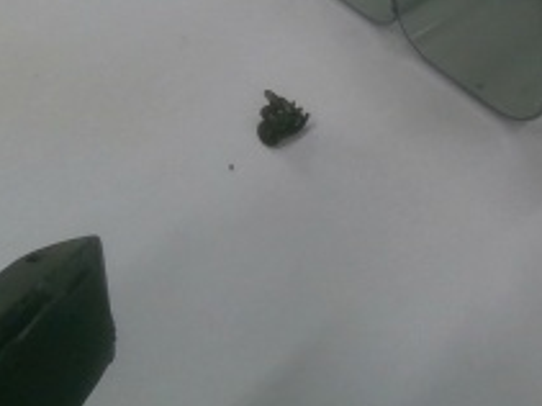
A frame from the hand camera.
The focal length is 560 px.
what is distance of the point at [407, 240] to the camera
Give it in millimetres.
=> 143 millimetres.
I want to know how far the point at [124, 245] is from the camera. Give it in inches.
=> 6.5 inches.
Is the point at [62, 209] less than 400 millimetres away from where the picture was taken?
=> Yes.
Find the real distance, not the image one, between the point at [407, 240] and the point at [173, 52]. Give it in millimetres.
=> 117 millimetres.
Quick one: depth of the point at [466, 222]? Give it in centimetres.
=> 14.2 centimetres.
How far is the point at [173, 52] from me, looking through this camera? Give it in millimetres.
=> 209 millimetres.
